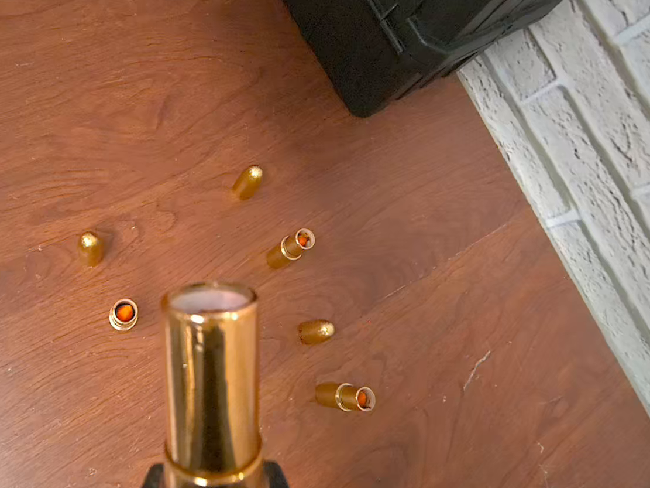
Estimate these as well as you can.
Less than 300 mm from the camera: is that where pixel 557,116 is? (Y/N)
N
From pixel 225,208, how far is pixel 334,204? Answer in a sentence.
Pixel 225,208 and pixel 334,204 are 11 cm apart.
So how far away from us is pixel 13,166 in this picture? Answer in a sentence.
The z-distance from the camera to pixel 13,166 is 26 cm.
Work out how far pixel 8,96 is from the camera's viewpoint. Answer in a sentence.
From the viewpoint of this photo, pixel 8,96 is 28 cm away.
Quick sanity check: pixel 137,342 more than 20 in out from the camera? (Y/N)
N
